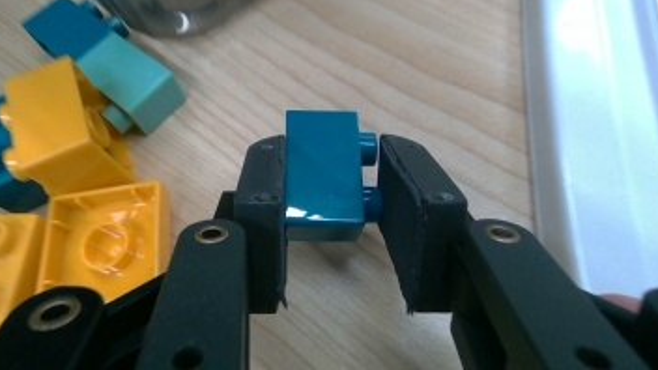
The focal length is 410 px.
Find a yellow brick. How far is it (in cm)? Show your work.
Pixel: (58, 122)
Endpoints: (31, 69), (79, 191)
Apparent span = sqrt((79 - 31)**2 + (191 - 69)**2) = 131 px
Actual span ~ 3.7 cm
Distance from the camera = focal length * actual span / apparent span = 410 * 3.7 / 131 = 11.6 cm
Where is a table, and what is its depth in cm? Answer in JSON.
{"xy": [427, 34], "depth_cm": 15.1}
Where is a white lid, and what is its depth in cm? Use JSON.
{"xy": [615, 90], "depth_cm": 12.6}
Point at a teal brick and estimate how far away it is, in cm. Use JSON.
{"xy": [326, 176], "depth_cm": 9.0}
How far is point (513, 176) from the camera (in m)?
0.12
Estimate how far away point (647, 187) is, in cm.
11.2
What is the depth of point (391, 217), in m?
0.09
